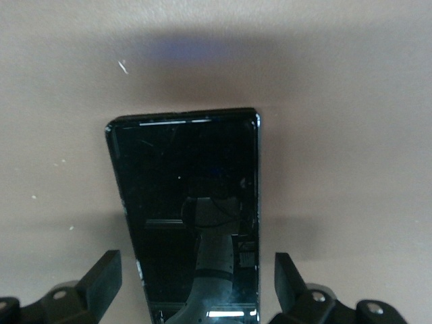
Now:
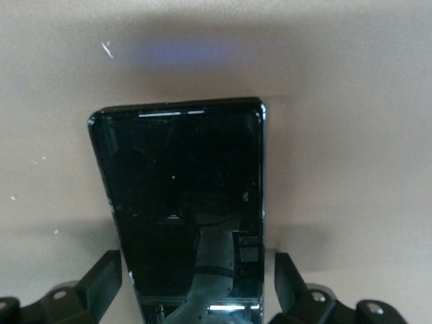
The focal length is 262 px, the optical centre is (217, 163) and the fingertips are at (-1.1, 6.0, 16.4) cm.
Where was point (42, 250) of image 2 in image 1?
[58, 245]
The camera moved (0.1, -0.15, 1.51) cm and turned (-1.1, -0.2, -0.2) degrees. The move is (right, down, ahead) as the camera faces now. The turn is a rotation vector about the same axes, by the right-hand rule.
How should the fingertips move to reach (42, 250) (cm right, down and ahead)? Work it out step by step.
In image 1: (58, 245)
Lens distortion: small
Without the rotation = (58, 245) rotated by (1.1, 0.2, 0.2) degrees = (60, 239)
Shift in x = 60 - 42 = 18 px
Pixels from centre = 60 - 217 = -157 px
Depth = (focal length * move right - pixels from centre * move ahead) / shift = (262 * 0.1 - (-157) * 1.51) / 18 = (26.2 - (-237.07)) / 18 = 263.27 / 18 = 14.6 cm
Right of the camera ≈ -9.9 cm
Down from the camera ≈ 5.0 cm
From the fingertips = (right, down, depth) - fingertips = (-9.9, 5.0, 14.6) - (-1.1, 6.0, 16.4) = (-8.8, -1.0, -1.8) cm
Between the fingers? no
